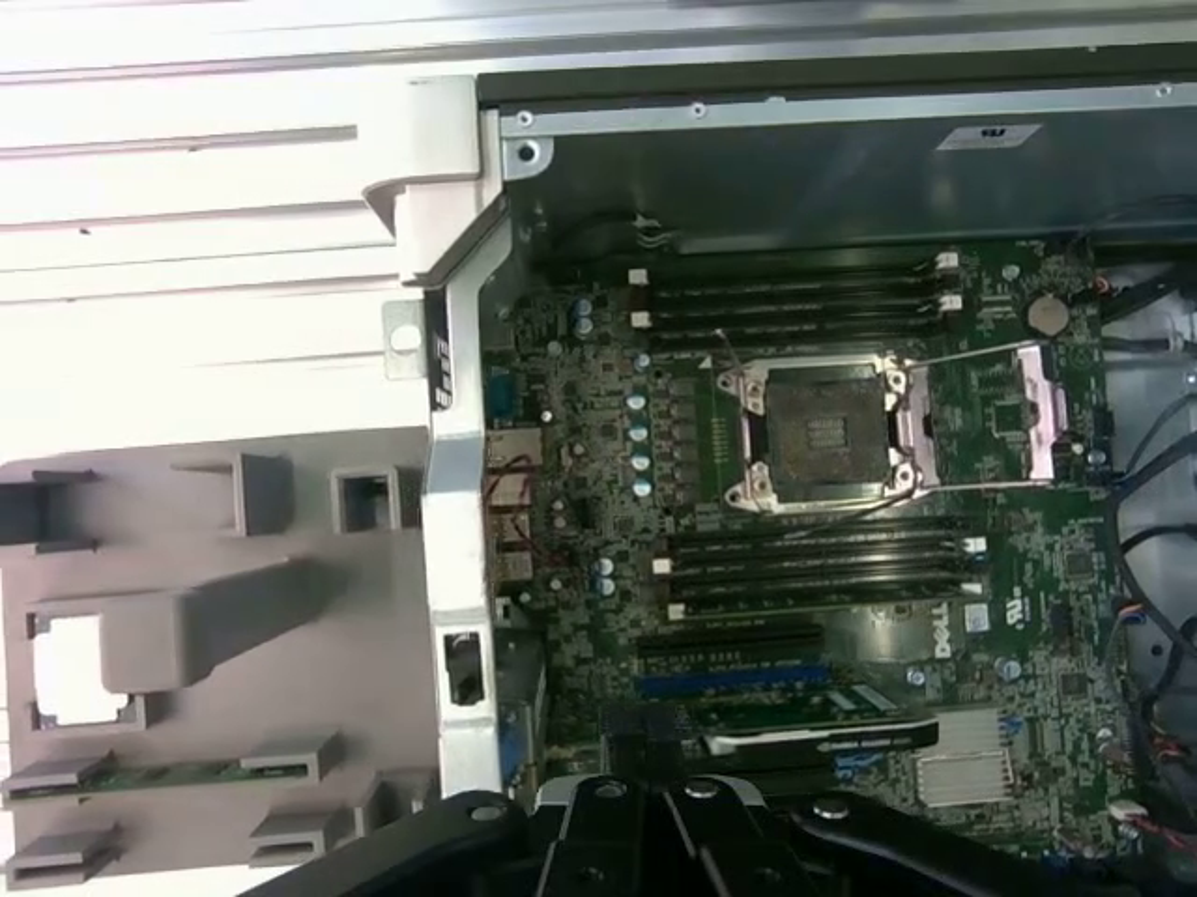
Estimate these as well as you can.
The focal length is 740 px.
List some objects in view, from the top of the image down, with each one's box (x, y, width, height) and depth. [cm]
1. green motherboard: [484, 243, 648, 611], 35.8 cm
2. black cable: [1100, 263, 97, 62], 37.5 cm
3. black cable: [1107, 432, 90, 228], 31.5 cm
4. black cable: [1141, 615, 56, 106], 35.1 cm

